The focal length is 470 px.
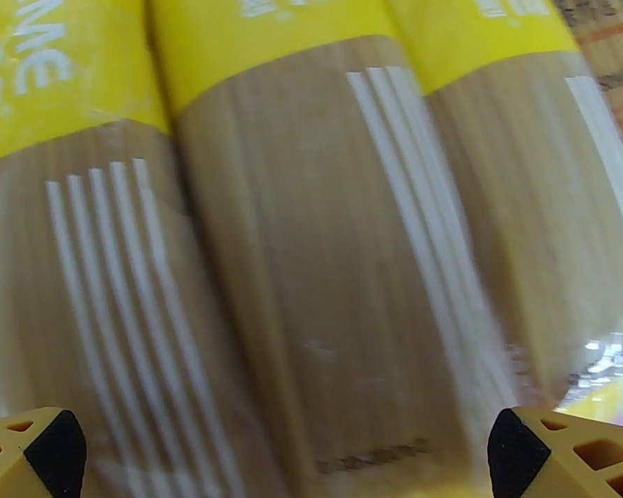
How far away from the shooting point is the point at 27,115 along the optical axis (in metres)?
0.101

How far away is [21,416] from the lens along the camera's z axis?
3.13 inches

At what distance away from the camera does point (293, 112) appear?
0.113 m

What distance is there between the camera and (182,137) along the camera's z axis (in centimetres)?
11.9

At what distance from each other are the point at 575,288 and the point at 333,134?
0.083 m

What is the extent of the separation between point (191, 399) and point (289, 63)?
0.085 metres

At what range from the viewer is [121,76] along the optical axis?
107 millimetres

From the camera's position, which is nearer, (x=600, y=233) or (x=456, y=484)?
(x=456, y=484)

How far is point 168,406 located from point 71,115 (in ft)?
0.240

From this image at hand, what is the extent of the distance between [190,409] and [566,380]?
0.103 meters

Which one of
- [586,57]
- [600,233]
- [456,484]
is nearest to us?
[456,484]

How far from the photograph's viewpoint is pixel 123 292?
98 mm

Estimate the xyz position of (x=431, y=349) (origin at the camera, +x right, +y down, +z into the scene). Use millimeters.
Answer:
(27, 23, 103)

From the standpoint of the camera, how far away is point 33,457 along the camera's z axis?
0.230 feet

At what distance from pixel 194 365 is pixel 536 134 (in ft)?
0.371

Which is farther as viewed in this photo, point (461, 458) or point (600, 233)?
point (600, 233)

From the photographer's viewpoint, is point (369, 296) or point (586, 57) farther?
point (586, 57)

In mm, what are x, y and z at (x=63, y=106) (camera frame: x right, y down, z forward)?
(-62, -35, 101)

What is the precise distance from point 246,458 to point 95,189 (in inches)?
2.79

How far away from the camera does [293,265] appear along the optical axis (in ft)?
0.356

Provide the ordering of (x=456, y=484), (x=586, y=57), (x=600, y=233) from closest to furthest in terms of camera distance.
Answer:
(x=456, y=484) → (x=600, y=233) → (x=586, y=57)

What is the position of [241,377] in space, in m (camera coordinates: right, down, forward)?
(-0.016, 0.030, 0.107)

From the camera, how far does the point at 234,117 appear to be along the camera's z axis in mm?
115
